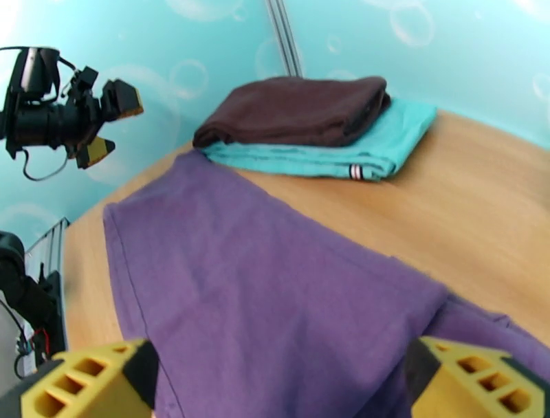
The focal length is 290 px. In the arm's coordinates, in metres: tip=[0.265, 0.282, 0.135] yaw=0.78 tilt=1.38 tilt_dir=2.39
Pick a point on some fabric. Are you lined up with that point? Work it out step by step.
Fabric: pixel (295, 111)
Spot straight below the gripper: below the image
Gap right in the image: about 0.010 m
Gap up in the image: about 0.397 m
Image right, in the arm's axes = (cos(yaw), sin(yaw)) = (cos(0.78), sin(0.78)) = (0.711, 0.703)
Image up, in the arm's axes = (-sin(yaw), cos(yaw)) = (-0.703, 0.711)
Move = gap right * image right + gap up * image up = 0.010 * (0.711, 0.703) + 0.397 * (-0.703, 0.711) = (-0.272, 0.289) m
Target = tip + move = (0.265, 0.282) + (-0.272, 0.289) = (-0.007, 0.571) m
Distance to move = sqrt((-0.272)^2 + 0.289^2) = 0.397 m
Lined up (within 0.02 m)? 0.397 >= 0.02, so no
